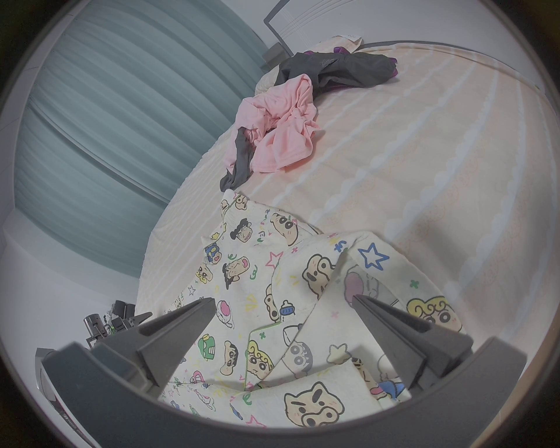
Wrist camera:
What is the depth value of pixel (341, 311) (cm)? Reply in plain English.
From the lens, pixel (341, 311) is about 12.7 centimetres away.
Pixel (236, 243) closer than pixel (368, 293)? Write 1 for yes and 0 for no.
0
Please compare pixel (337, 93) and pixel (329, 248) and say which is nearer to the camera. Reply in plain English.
From the camera's viewpoint, the closer of pixel (337, 93) and pixel (329, 248) is pixel (329, 248).
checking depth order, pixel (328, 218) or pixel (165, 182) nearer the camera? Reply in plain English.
Out of pixel (328, 218) and pixel (165, 182), closest to the camera is pixel (328, 218).
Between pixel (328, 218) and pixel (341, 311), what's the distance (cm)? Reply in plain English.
As the crow flies, pixel (328, 218) to pixel (341, 311) is 10.4 centimetres.
